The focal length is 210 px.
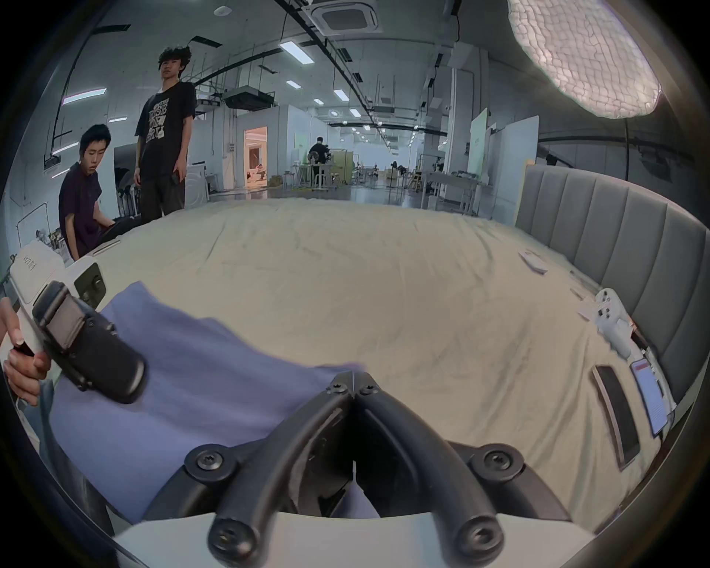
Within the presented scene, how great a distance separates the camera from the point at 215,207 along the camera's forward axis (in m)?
0.901

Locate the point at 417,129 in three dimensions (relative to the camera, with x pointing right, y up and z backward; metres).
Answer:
(2.014, 5.020, -5.419)

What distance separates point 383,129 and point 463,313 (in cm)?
743.1

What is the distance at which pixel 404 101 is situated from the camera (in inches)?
203.34

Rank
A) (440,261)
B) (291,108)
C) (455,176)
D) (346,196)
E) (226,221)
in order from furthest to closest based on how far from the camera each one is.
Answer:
(291,108), (346,196), (455,176), (226,221), (440,261)

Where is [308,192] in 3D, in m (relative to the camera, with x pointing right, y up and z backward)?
(-1.178, 2.314, -4.907)

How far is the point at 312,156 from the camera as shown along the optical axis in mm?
5244

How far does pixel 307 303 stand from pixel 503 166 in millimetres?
3707

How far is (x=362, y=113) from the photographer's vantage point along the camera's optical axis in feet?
18.222

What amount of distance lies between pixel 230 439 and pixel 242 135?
8.603 m

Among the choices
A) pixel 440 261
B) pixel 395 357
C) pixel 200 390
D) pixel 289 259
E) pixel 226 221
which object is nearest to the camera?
pixel 200 390

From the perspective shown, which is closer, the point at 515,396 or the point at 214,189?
the point at 515,396

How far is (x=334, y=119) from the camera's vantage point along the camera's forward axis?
576.5 centimetres

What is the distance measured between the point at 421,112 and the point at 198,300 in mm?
7953

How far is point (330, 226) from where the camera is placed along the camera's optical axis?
557 mm

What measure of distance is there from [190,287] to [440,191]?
6.260 m

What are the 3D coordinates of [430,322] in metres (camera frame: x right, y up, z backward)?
(0.092, -0.047, -0.245)

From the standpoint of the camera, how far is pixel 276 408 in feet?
0.456

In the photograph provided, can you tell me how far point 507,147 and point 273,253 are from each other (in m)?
3.697

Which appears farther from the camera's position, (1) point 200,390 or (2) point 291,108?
(2) point 291,108

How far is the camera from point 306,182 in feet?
18.939

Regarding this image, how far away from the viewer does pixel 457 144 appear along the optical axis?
426.8 cm

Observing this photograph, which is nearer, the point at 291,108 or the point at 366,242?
the point at 366,242
